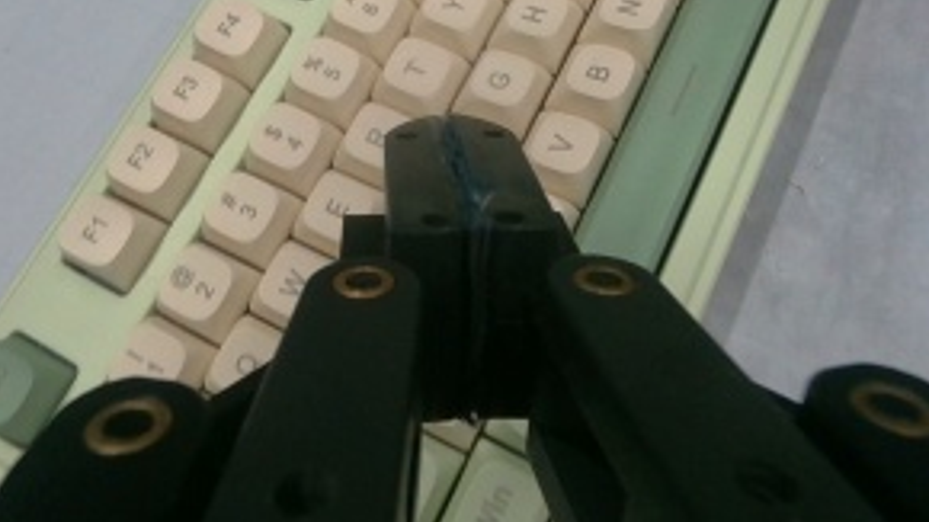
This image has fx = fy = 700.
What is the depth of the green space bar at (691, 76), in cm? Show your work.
True size ~ 1.7 cm
Edge pixels: (658, 62), (732, 94)
Apparent size = sqrt((732 - 658)**2 + (94 - 62)**2) = 81 px
Distance = focal length * true size / apparent size = 700 * 1.7 / 81 = 14.7 cm
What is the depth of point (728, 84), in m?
0.150
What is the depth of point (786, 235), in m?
0.161
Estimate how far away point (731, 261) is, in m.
0.162
